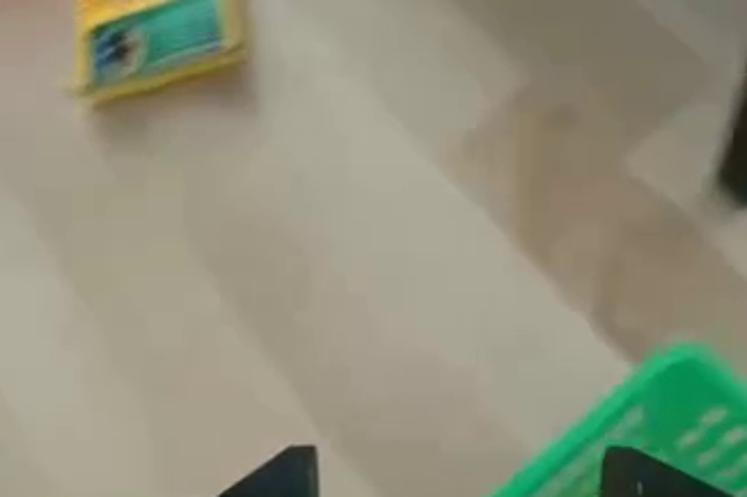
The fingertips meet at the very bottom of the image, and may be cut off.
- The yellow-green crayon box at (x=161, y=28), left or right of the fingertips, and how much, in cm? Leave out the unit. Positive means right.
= -11.1
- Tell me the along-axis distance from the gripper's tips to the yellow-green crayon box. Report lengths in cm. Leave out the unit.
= 24.0
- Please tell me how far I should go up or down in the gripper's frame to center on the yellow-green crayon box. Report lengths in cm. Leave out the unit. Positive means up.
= +7.5
